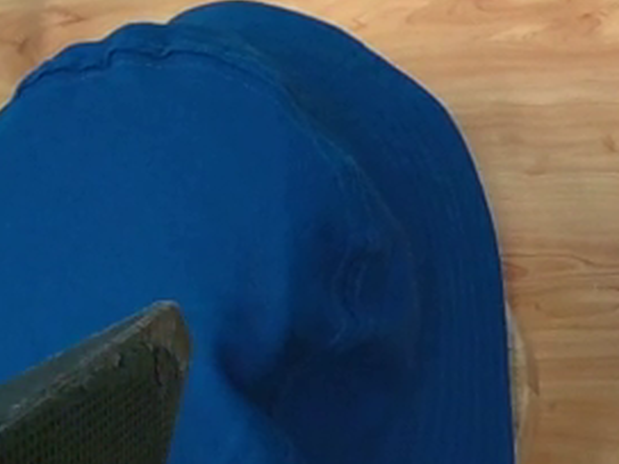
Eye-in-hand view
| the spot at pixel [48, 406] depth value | 0.111 m |
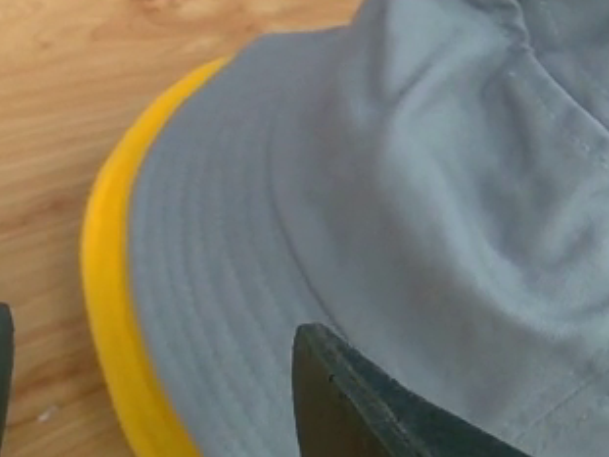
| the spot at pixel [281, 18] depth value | 0.525 m |
